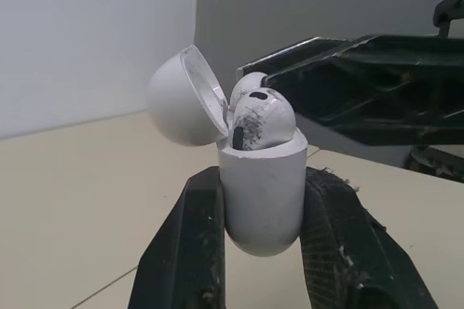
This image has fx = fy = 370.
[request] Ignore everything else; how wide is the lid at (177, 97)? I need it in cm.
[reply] 1.7 centimeters
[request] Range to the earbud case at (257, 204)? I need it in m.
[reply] 0.077 meters
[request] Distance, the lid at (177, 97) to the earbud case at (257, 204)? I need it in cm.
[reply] 2.8 centimeters
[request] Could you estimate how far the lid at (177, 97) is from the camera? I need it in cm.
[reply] 7.7 centimeters
